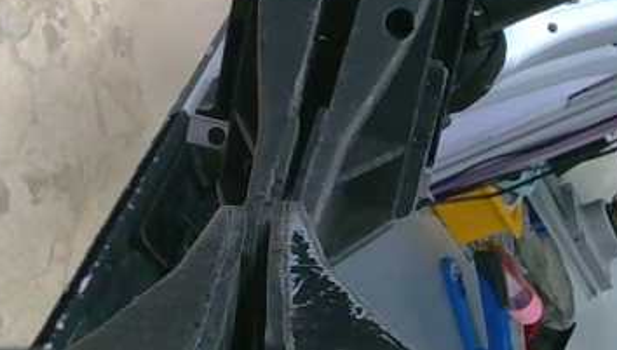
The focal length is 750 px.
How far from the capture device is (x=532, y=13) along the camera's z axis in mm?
304

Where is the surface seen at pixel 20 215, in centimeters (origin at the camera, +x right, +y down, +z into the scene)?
(-15.0, 2.0, 39.2)

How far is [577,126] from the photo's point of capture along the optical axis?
29.98 inches

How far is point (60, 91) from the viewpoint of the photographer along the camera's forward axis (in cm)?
44.8

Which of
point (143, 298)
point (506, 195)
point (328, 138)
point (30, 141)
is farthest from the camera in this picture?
point (506, 195)

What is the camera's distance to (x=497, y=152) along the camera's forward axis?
80.5cm

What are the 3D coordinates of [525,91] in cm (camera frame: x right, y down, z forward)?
(13.4, -5.2, 46.1)

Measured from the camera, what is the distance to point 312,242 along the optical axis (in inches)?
4.80

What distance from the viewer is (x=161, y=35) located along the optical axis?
0.562m

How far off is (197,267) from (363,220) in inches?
4.31

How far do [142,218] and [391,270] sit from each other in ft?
1.137

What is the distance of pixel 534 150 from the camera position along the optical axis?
2.611 ft

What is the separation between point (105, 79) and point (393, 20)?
1.092 ft

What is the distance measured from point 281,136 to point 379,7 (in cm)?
4.4

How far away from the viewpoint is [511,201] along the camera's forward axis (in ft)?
3.003

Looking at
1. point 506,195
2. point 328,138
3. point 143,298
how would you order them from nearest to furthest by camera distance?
point 143,298, point 328,138, point 506,195

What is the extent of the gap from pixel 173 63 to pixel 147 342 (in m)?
0.498

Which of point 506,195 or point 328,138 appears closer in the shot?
point 328,138

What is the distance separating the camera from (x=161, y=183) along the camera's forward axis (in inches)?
19.27

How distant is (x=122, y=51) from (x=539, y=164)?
1.577 ft

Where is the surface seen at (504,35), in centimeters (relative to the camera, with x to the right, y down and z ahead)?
(10.0, -7.1, 37.6)

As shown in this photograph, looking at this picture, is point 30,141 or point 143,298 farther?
point 30,141
